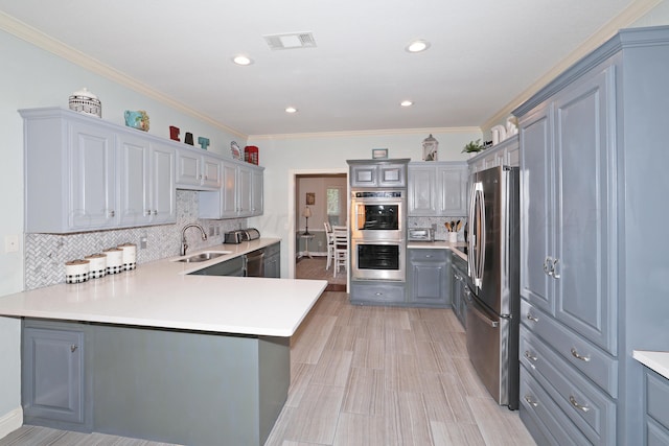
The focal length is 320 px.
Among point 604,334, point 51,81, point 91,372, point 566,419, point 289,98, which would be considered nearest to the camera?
point 604,334

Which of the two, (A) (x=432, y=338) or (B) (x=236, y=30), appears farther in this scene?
(A) (x=432, y=338)

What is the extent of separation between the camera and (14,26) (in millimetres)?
2064

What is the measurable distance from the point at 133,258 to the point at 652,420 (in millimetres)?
3571

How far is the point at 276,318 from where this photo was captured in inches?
64.7

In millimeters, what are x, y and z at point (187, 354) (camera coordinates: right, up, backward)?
(-869, -779, -1869)

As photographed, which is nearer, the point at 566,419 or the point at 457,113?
the point at 566,419

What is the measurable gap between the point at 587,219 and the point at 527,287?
759mm

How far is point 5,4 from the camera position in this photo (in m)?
1.92

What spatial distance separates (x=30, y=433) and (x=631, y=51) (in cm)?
380

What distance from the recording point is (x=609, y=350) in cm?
133

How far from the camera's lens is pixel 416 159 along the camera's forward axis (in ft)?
16.8

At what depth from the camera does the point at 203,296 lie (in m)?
2.04

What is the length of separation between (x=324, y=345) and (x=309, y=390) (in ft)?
2.88

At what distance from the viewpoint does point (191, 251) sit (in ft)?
13.3

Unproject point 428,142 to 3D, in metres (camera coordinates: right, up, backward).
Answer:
(1.44, 1.24, -4.87)

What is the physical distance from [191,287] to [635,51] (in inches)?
106

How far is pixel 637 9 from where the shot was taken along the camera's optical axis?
1.89 m

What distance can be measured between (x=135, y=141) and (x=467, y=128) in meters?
4.51

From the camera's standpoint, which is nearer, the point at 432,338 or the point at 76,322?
the point at 76,322

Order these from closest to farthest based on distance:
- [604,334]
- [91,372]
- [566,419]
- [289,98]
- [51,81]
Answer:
[604,334] → [566,419] → [91,372] → [51,81] → [289,98]

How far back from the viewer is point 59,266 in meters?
2.38

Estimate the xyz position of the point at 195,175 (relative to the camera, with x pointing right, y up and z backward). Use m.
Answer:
(-1.58, 0.54, -3.62)
